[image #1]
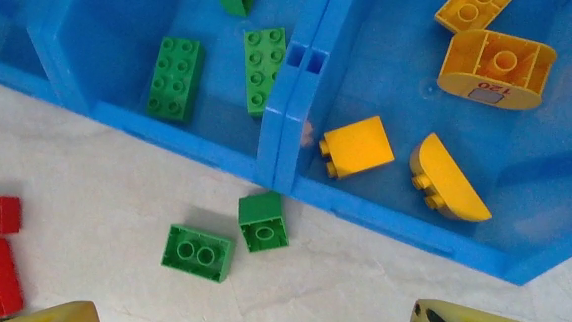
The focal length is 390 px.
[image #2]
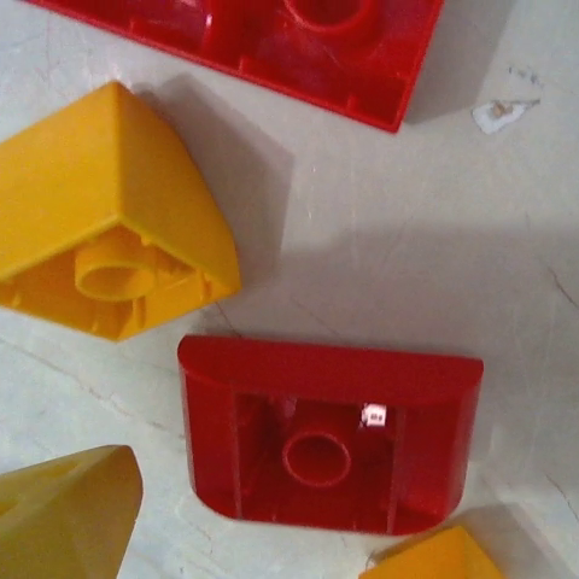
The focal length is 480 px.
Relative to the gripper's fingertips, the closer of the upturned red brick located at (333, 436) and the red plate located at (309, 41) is the upturned red brick.
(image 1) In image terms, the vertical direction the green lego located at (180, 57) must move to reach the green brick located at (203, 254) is down.
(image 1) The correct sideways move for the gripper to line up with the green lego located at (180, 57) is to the left.
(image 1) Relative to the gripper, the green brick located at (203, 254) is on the left.
